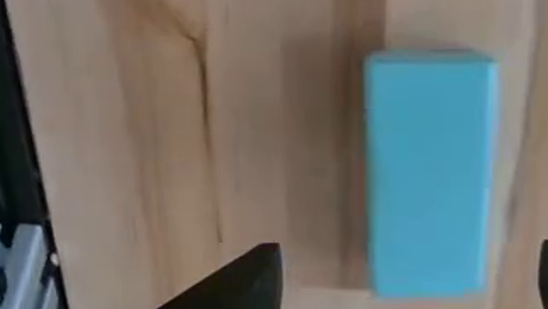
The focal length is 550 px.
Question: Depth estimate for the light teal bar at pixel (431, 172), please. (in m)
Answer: It's about 0.129 meters away.

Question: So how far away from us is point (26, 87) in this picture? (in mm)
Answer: Roughly 162 millimeters.

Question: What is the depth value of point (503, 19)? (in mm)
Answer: Its depth is about 129 millimeters.

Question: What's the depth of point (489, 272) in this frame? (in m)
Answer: 0.154 meters.

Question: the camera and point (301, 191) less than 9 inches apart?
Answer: yep

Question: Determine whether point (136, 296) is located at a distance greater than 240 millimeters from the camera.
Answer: nope

